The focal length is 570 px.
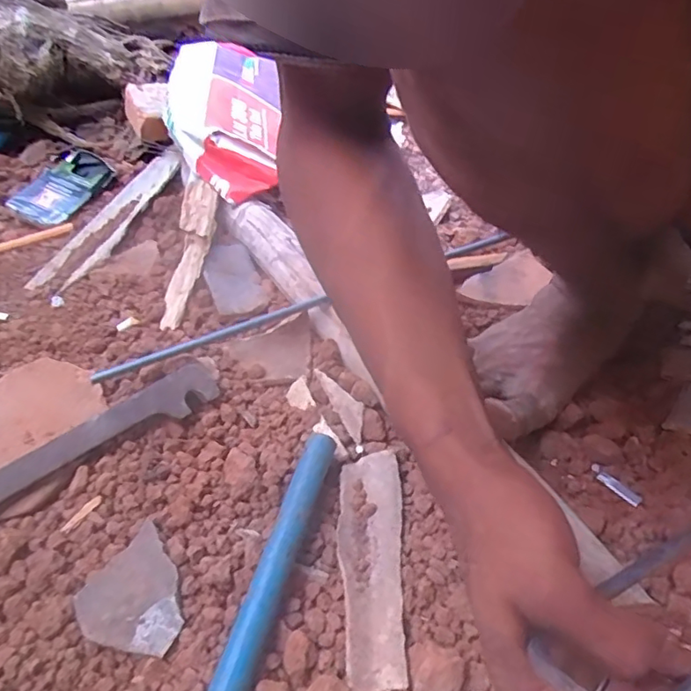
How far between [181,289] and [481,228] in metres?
0.338

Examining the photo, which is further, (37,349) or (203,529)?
(37,349)

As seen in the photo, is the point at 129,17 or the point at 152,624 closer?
the point at 152,624

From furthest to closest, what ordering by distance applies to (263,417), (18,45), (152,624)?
1. (18,45)
2. (263,417)
3. (152,624)

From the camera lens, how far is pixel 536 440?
0.431m

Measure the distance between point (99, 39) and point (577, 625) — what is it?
764 mm

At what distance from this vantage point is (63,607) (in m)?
0.328

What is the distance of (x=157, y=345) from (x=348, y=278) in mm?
235

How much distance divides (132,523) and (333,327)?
21.0 centimetres

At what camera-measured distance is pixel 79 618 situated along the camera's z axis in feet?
1.046

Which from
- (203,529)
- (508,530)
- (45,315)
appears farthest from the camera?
(45,315)

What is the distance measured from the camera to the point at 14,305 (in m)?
0.528

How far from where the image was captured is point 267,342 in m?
0.490

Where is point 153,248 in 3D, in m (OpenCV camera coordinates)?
(-0.197, -0.100, 0.589)

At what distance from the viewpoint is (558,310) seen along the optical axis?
0.450 m

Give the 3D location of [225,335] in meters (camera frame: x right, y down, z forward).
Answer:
(-0.096, -0.008, 0.459)

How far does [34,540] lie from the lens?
35.0 centimetres

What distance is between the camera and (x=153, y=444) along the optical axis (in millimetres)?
411

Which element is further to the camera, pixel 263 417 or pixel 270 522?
pixel 263 417

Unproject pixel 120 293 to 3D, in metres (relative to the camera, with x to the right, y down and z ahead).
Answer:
(-0.211, -0.049, 0.537)

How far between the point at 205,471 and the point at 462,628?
19.5 centimetres

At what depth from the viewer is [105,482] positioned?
0.381 m

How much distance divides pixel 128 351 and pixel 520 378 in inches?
12.37
